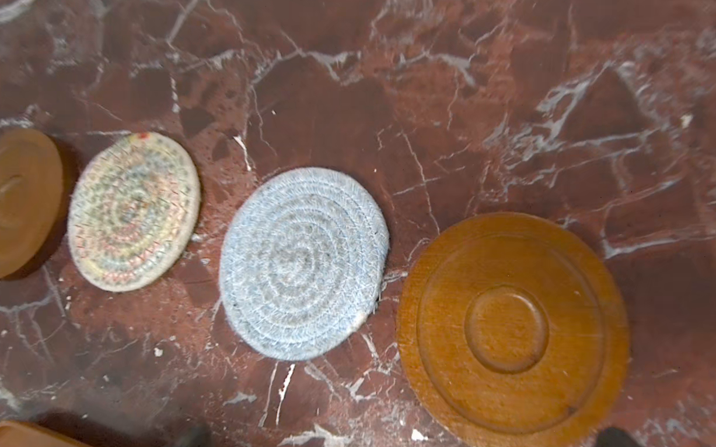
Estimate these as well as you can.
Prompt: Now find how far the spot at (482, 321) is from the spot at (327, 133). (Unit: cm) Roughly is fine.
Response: Around 14 centimetres

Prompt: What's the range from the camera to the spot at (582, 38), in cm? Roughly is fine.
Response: Around 21 centimetres

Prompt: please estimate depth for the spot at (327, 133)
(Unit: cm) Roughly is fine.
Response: Around 26 centimetres

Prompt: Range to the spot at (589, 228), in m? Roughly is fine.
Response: Around 0.19 metres

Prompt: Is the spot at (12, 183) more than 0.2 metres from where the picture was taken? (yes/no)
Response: Yes

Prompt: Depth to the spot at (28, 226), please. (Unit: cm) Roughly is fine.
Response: Around 32 centimetres

